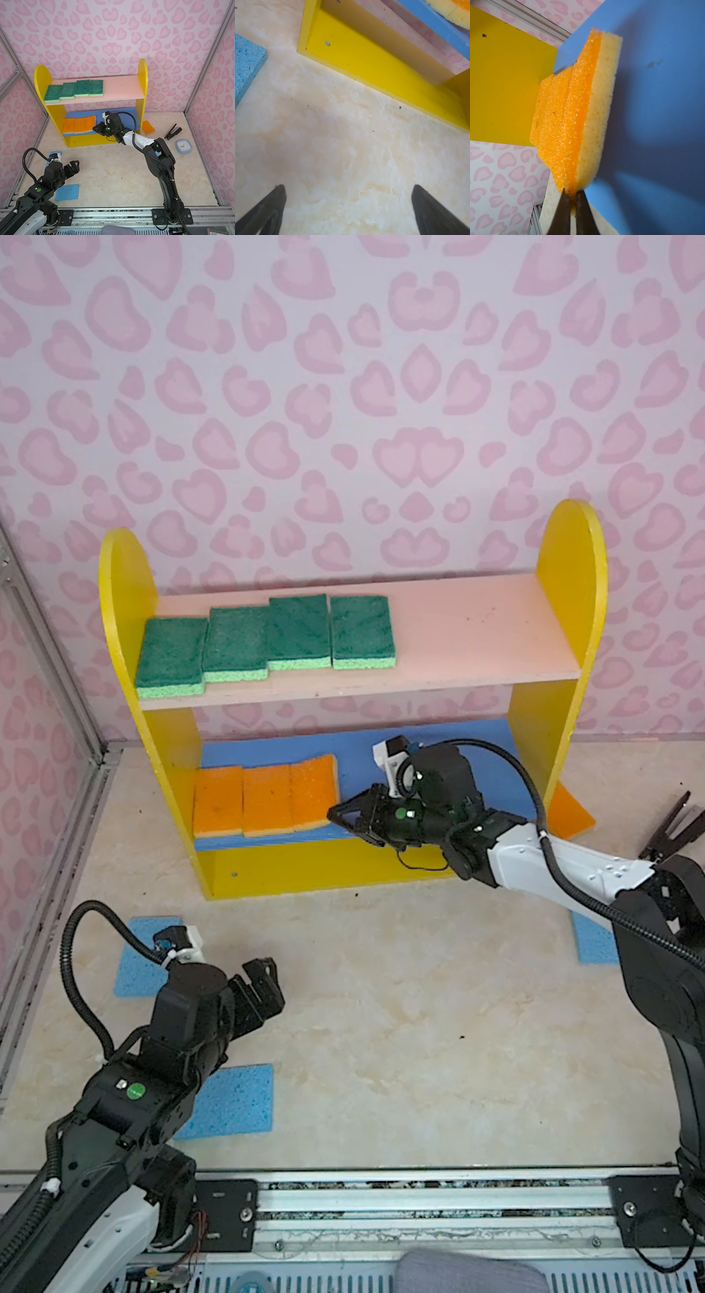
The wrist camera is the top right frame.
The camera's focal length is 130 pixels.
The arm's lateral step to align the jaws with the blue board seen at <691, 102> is 6.1 cm right.
